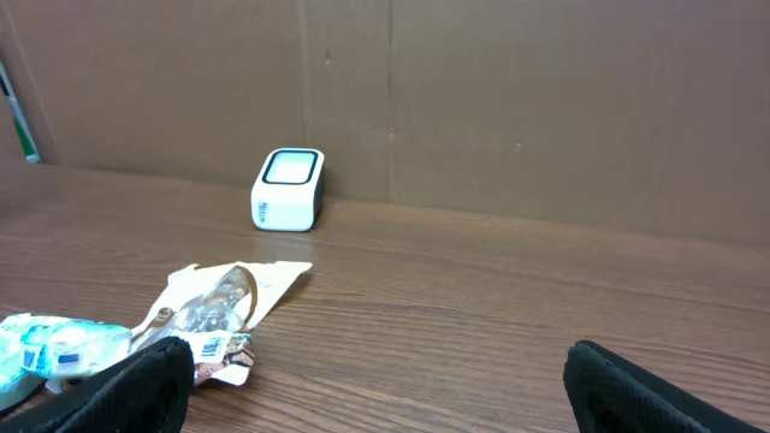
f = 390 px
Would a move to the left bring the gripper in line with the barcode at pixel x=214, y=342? Yes
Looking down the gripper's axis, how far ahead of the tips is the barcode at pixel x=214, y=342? Approx. 165 millimeters
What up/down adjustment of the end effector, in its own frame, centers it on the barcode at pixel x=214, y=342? Down by 148 millimeters
